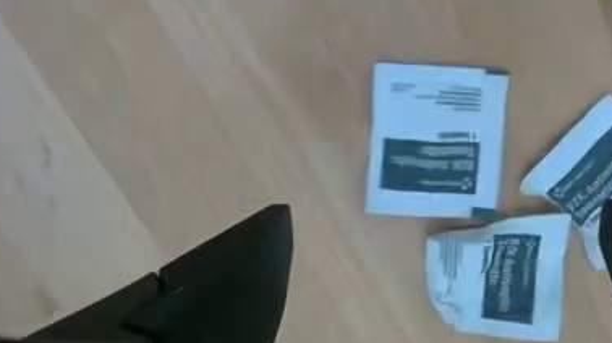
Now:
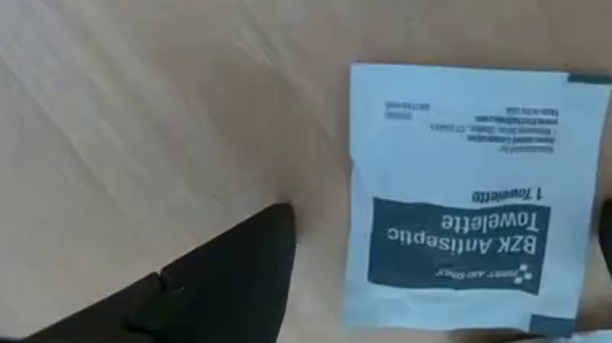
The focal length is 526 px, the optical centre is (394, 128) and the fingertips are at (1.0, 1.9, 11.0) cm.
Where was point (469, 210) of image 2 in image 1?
[436, 143]
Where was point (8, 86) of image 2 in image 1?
[184, 72]
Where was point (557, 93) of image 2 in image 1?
[481, 79]
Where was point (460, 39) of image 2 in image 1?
[430, 51]
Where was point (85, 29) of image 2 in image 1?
[232, 42]
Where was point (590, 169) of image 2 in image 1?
[499, 121]
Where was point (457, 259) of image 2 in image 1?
[429, 173]
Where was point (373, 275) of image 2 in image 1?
[382, 183]
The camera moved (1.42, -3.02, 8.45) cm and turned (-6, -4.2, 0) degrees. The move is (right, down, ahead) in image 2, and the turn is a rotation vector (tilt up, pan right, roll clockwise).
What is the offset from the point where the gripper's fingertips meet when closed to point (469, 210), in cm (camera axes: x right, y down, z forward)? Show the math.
Same point in image 1: (436, 143)
Lens distortion: small
With the camera's turn undone = (436, 143) rotated by (6, 4.2, 0) degrees = (475, 88)
Disparity in y = 88 − 210 = -122 px
Pixels from centre = 88 − 128 = -40 px
Depth = (focal length × move down − pixels from centre × move ahead) ÷ disparity = (526 × (-3.02) − (-40) × 8.45) ÷ (-122) = (-1588.52 − (-338)) ÷ (-122) = -1250.52 ÷ (-122) = 10.3 cm
Right of the camera = (x − centre x) × depth ÷ focal length = (469 − 394) × 10.3 ÷ 526 = 1.5 cm
Down from the camera = (y − centre y) × depth ÷ focal length = (210 − 128) × 10.3 ÷ 526 = 1.6 cm
From the fingertips = (right, down, depth) − fingertips = (1.5, 1.6, 10.3) − (1.0, 1.9, 11.0) = (0.5, -0.3, -0.7) cm
Between the fingers? yes
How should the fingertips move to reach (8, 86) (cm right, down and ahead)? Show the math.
Same point in image 1: (184, 72)
Lens distortion: small
With the camera's turn undone = (184, 72) rotated by (6, 4.2, 0) degrees = (224, 18)
Disparity in x = 224 − 8 = 216 px
Pixels from centre = 224 − 394 = -170 px
Depth = (focal length × move right − pixels from centre × move ahead) ÷ disparity = (526 × 1.42 − (-170) × 8.45) ÷ 216 = (746.92 − (-1436.5)) ÷ 216 = 2183.42 ÷ 216 = 10.1 cm
Right of the camera = (x − centre x) × depth ÷ focal length = (8 − 394) × 10.1 ÷ 526 = -7.4 cm
Down from the camera = (y − centre y) × depth ÷ focal length = (86 − 128) × 10.1 ÷ 526 = -0.8 cm
From the fingertips = (right, down, depth) − fingertips = (-7.4, -0.8, 10.1) − (1.0, 1.9, 11.0) = (-8.4, -2.7, -0.9) cm
Between the fingers? no
